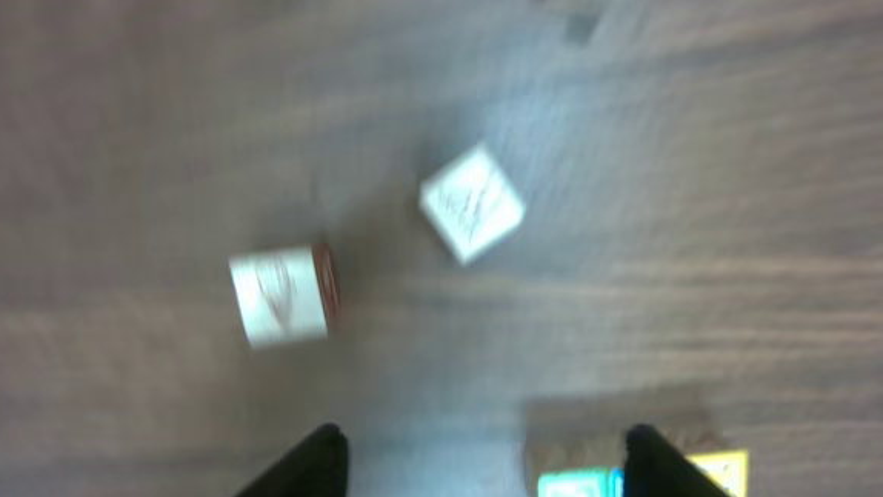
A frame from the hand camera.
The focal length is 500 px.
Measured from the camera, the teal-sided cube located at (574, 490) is 0.204 m away.
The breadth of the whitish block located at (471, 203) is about 0.031 m.
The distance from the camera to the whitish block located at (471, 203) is 0.184 m.
